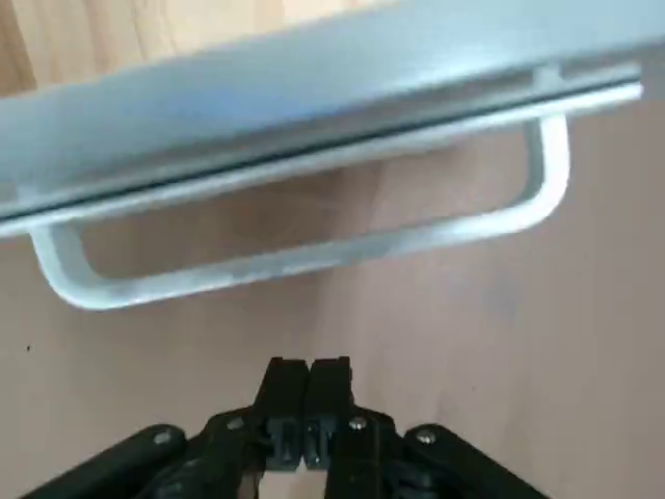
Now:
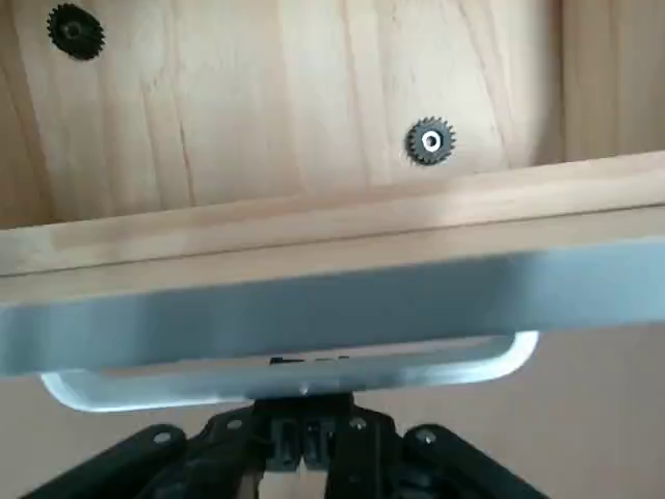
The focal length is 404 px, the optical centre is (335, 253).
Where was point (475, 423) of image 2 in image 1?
[504, 374]
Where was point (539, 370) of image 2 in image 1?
[567, 312]
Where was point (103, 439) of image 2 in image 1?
[126, 420]
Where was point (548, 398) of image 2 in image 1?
[578, 341]
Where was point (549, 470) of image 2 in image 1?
[585, 417]
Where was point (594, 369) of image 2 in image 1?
[625, 306]
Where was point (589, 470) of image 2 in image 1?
[628, 414]
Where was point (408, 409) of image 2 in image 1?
[433, 364]
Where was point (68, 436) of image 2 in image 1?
[91, 420]
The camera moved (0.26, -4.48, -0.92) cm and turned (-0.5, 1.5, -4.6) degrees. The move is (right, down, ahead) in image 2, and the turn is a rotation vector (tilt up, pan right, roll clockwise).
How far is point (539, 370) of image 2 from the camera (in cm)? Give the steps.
Match in image 1: (567, 312)
Lens distortion: small
With the camera's turn undone = (567, 312) rotated by (0.5, -1.5, 4.6) degrees = (548, 325)
Disparity in y = 325 - 370 = -45 px
Pixels from centre = 325 - 253 = 72 px
Depth = (focal length × move down - pixels from centre × move ahead) / disparity = (404 × (-4.48) - 72 × (-0.92)) / (-45) = (-1809.92 - (-66.24)) / (-45) = -1743.68 / (-45) = 38.7 cm
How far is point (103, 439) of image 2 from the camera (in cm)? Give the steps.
Match in image 1: (126, 420)
Lens distortion: small
With the camera's turn undone = (126, 420) rotated by (0.5, -1.5, 4.6) degrees = (100, 400)
Disparity in y = 400 - 439 = -39 px
Pixels from centre = 400 - 253 = 147 px
Depth = (focal length × move down - pixels from centre × move ahead) / disparity = (404 × (-4.48) - 147 × (-0.92)) / (-39) = (-1809.92 - (-135.24)) / (-39) = -1674.68 / (-39) = 42.9 cm
